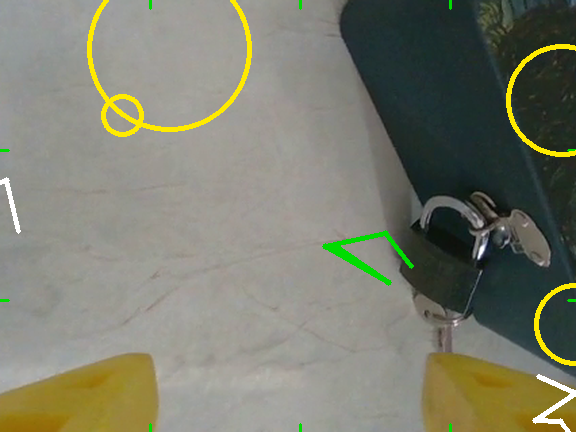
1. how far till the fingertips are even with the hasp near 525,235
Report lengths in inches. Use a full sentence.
Along where the gripper points, the separation between its tips and the hasp near 525,235 is 2.9 inches.
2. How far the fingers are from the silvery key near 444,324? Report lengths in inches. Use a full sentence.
Measured at the fingertips, my distance to the silvery key near 444,324 is 6.0 inches.
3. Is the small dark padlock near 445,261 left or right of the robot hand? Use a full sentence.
To reach the small dark padlock near 445,261, the hand has to go right.
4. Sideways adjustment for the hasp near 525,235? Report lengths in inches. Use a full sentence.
The side-to-side move that centers the gripper on the hasp near 525,235 is 3.0 inches to the right.
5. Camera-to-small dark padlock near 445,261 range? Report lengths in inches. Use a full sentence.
The small dark padlock near 445,261 sits 7.8 inches from the camera.
